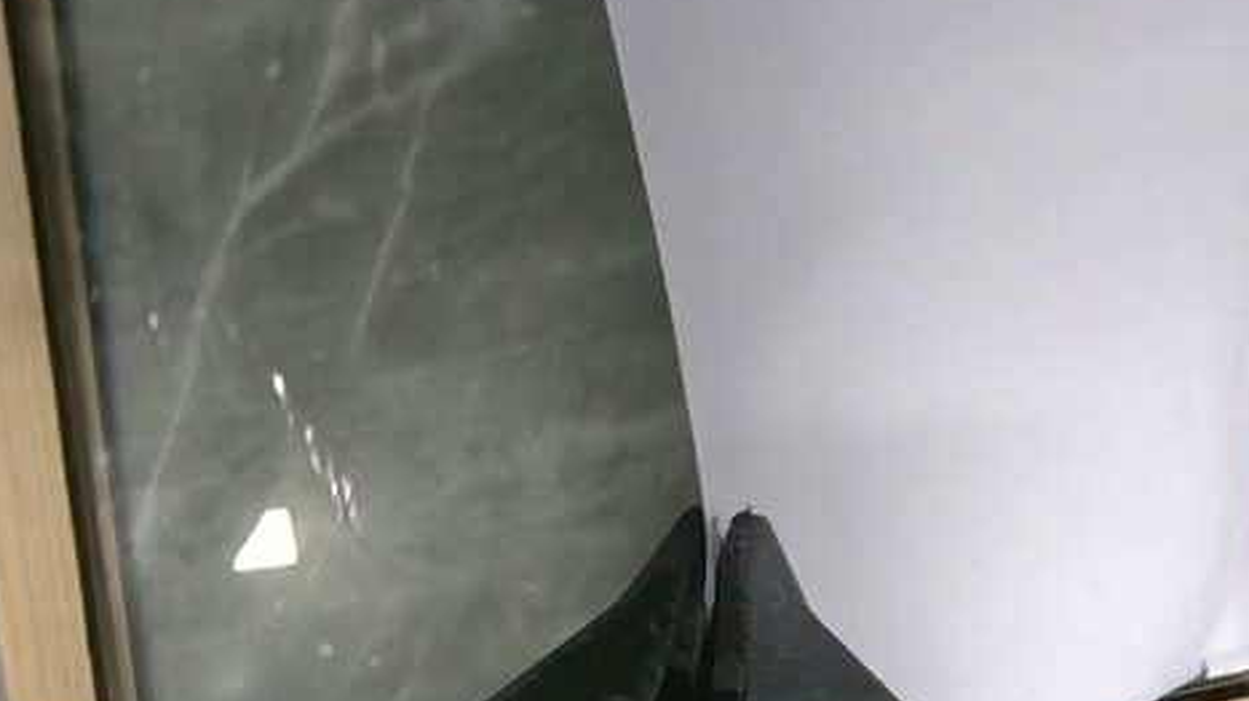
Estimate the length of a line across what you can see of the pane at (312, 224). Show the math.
Actual size ≈ 11.1 cm
Edges: (88, 250), (641, 187)
Size in pixels = √((641 − 88)² + (250 − 187)²) = 557 px
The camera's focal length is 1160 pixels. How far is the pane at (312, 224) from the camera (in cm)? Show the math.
Distance from the camera = focal length × actual size / size in pixels = 1160 × 11.1 / 557 = 23.1 cm
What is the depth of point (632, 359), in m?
0.27
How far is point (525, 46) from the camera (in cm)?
24.3
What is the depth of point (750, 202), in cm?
26.3
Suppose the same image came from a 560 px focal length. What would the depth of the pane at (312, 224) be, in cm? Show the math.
Distance from the camera = focal length × actual size / size in pixels = 560 × 11.1 / 557 = 11.2 cm
